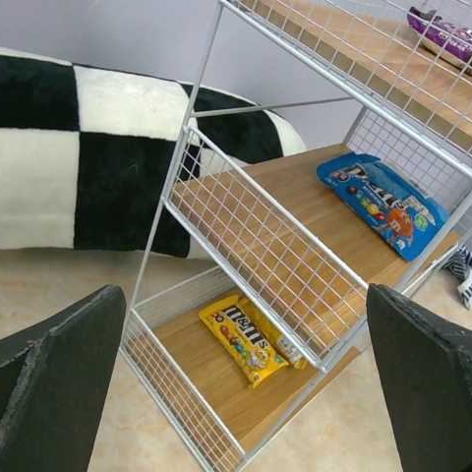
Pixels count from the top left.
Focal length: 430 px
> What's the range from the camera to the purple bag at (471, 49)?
Approx. 33.6 centimetres
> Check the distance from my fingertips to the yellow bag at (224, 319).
Approx. 43.4 centimetres
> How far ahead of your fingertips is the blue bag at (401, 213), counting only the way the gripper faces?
Approx. 21.6 centimetres
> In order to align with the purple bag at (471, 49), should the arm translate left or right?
Right
